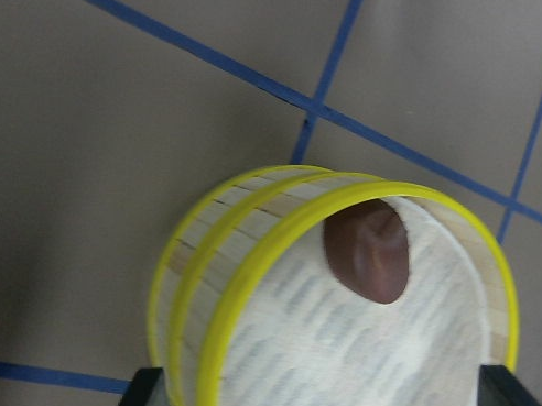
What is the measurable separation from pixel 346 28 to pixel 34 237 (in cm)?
27.5

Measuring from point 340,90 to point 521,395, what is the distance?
31.3cm

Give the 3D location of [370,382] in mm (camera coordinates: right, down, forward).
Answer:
(70, 126, 359)

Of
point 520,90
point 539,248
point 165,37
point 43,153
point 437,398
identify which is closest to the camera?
point 43,153

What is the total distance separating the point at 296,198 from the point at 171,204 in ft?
0.359

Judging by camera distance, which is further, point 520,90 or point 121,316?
point 520,90

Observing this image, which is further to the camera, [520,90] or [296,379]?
[520,90]

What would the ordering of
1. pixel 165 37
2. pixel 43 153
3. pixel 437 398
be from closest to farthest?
pixel 43 153, pixel 165 37, pixel 437 398

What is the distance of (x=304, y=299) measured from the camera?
33.5 centimetres

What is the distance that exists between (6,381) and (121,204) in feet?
0.441

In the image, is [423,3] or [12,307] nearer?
[12,307]

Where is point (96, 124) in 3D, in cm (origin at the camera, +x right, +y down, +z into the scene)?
(-11.5, -5.1, 33.6)

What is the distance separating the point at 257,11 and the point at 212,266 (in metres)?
0.195

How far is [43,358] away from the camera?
34.0 centimetres

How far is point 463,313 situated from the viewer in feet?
1.201

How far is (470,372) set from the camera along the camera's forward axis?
1.205ft

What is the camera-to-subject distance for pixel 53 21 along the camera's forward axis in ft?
1.045

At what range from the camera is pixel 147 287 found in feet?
1.186

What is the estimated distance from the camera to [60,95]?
325mm

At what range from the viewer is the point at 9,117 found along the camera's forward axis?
12.42 inches

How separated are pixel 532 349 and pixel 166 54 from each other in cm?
46.7

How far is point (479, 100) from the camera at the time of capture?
0.465 meters

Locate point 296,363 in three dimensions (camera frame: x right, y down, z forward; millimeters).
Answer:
(17, 106, 337)
